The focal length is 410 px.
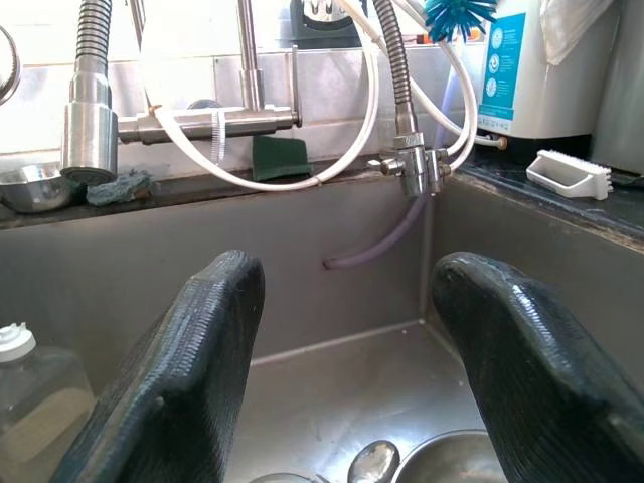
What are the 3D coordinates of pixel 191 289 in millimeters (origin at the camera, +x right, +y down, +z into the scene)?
(-23, 9, 73)

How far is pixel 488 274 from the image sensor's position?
0.081m

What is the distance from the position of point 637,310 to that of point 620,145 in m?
0.171

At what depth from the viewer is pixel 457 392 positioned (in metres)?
0.452

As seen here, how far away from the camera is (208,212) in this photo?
413 mm

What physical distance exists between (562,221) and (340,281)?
0.830 feet

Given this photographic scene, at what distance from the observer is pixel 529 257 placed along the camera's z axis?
0.352 metres

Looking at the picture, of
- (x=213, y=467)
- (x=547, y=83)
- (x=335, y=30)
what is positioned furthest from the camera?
(x=335, y=30)

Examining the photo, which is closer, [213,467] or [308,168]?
[213,467]

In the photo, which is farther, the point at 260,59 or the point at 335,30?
the point at 335,30

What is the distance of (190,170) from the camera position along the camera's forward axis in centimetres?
45.1

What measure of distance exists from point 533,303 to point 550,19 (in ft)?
1.284

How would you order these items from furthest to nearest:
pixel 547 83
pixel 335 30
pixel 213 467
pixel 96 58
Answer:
pixel 335 30
pixel 547 83
pixel 96 58
pixel 213 467

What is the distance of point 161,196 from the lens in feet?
1.341

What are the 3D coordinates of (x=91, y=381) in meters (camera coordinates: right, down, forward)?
(-0.253, 0.157, 0.443)

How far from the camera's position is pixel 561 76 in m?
0.388

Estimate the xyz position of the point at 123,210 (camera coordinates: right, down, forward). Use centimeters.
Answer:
(-19.0, -2.7, 38.7)

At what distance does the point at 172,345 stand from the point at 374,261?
0.447 m

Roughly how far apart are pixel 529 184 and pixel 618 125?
0.299 ft

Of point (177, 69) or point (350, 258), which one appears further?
point (350, 258)

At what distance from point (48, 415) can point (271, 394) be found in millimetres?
213

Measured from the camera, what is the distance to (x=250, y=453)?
0.400 meters

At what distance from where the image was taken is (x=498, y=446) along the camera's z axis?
0.076 meters
